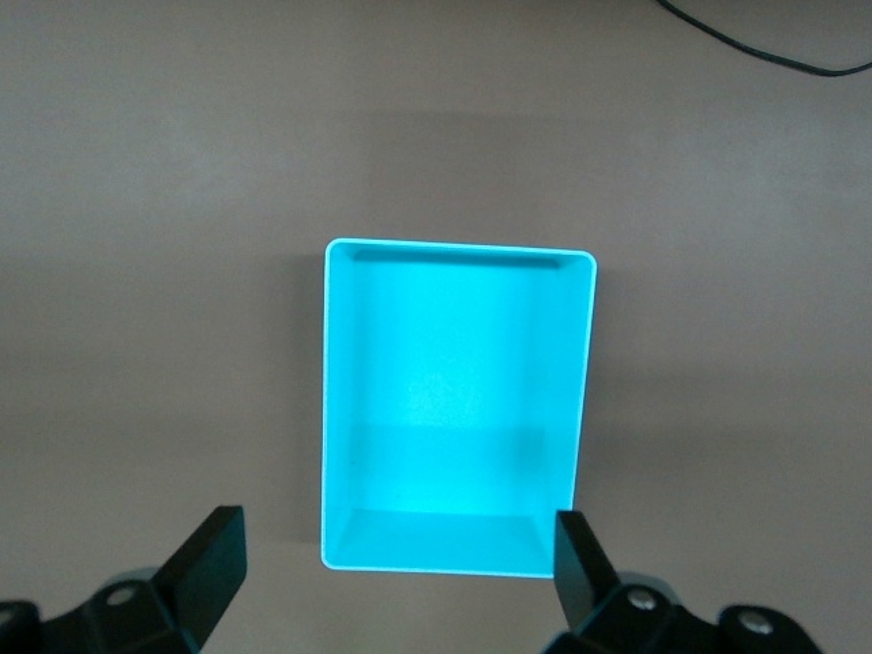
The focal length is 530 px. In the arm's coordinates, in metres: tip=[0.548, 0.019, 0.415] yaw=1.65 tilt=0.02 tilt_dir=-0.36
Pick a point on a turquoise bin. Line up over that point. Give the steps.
Turquoise bin: at (455, 344)
Where the gripper would land: (428, 337)
Gap right in the picture ≈ 0.028 m
Gap up in the picture ≈ -0.006 m
Picture right, in the arm's axes = (cos(yaw), sin(yaw)) = (cos(1.65), sin(1.65)) = (-0.079, 0.997)
Picture up, in the arm's axes = (-sin(yaw), cos(yaw)) = (-0.997, -0.079)
Move = gap right × picture right + gap up × picture up = 0.028 × (-0.079, 0.997) + (-0.006) × (-0.997, -0.079) = (0.004, 0.028) m
Goal = tip + move = (0.548, 0.019) + (0.004, 0.028) = (0.552, 0.047) m
Length of the move = √(0.004² + 0.028²) = 0.028 m
Lined up before moving (within 0.02 m)? 0.028 ≥ 0.02, so no
